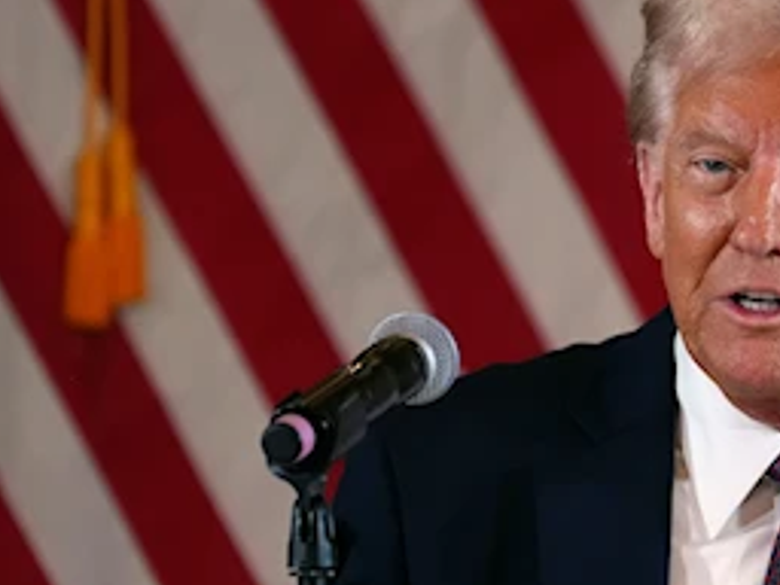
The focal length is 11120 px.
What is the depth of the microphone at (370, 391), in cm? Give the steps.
Edge pixels: (265, 461), (453, 334)
Real size across the view: about 11.3 cm
Apparent size = sqrt((453 - 265)^2 + (461 - 334)^2) = 227 px
Distance = focal length * real size / apparent size = 11120 * 11.3 / 227 = 553.6 cm
